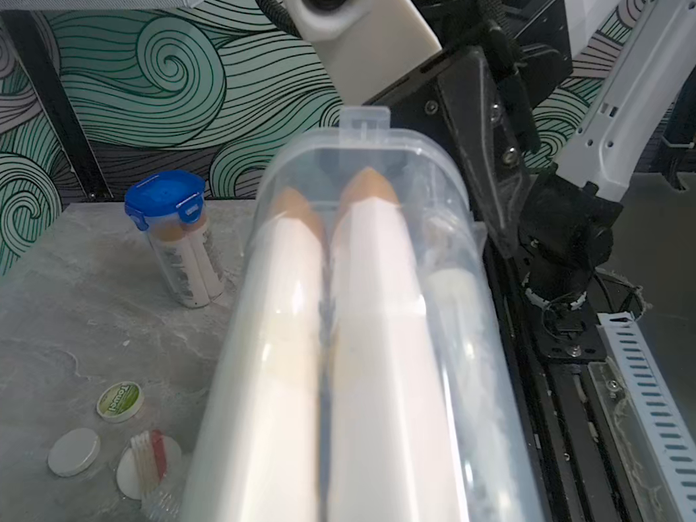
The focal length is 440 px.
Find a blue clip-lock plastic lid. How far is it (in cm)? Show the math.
Pixel: (169, 194)
Edges: (125, 205), (202, 193)
Size in the image = sqrt((202 - 125)**2 + (205 - 193)**2) = 78 px
Actual size ~ 8.6 cm
Depth = focal length * actual size / size in the image = 440 * 8.6 / 78 = 48.5 cm
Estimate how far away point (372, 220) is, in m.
0.11
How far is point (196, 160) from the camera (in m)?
0.82
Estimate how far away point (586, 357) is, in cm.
46.1
